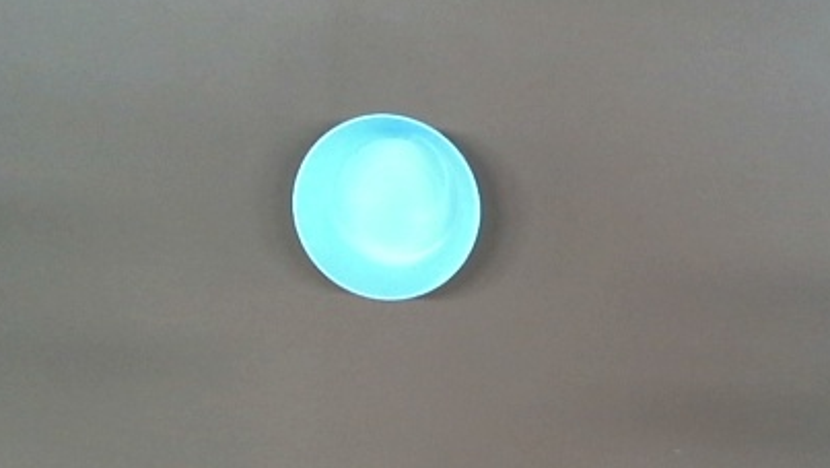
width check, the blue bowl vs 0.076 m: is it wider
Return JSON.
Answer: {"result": true}
